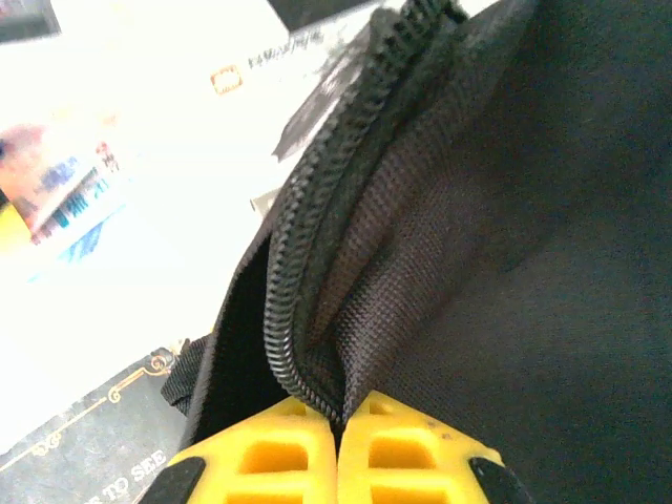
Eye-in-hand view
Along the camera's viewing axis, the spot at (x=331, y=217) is 6.9 centimeters out.
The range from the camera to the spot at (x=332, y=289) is 7.8 centimeters.
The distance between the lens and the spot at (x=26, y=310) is 22.8 centimeters.
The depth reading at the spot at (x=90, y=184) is 24.7 centimeters.
